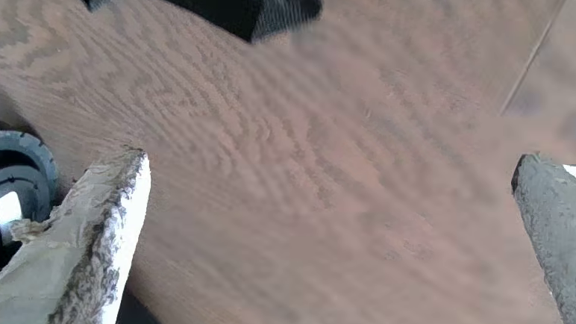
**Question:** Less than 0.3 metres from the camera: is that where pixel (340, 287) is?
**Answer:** no

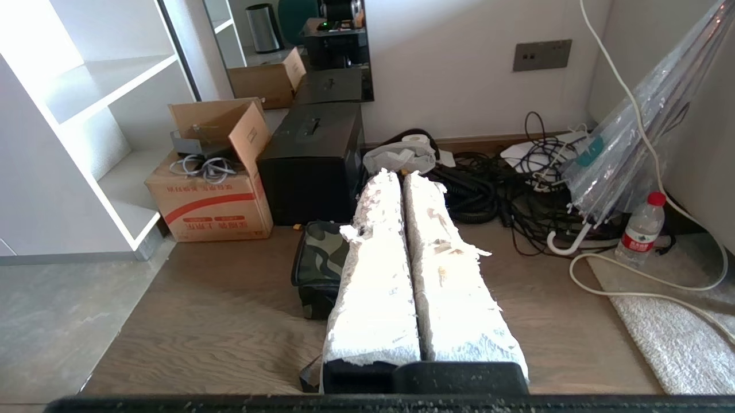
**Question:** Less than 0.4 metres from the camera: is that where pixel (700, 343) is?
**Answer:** no

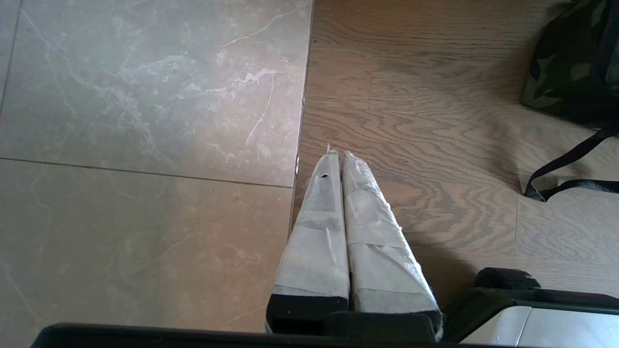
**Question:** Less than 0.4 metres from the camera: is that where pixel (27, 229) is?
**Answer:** no

